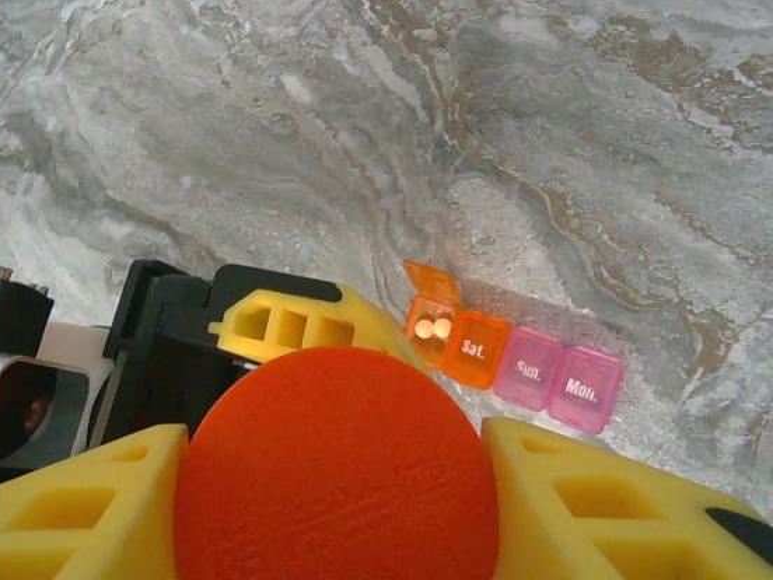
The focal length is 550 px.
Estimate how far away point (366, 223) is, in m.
0.36
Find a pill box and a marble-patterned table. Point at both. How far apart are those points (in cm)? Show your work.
Pill box: pixel (514, 356), depth ≈ 29.0 cm
Marble-patterned table: pixel (297, 76), depth ≈ 39.4 cm
Offset across the image ≈ 21.8 cm
Depth offset = 39.4 − 29.0 = 10.4 cm
Total distance = √(offset across the image² + depth offset²) = √(21.8² + 10.4²) = 24.2 cm
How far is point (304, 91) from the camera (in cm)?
39.0
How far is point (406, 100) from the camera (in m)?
0.35
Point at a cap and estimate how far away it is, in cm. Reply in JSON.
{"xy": [339, 440], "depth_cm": 8.2}
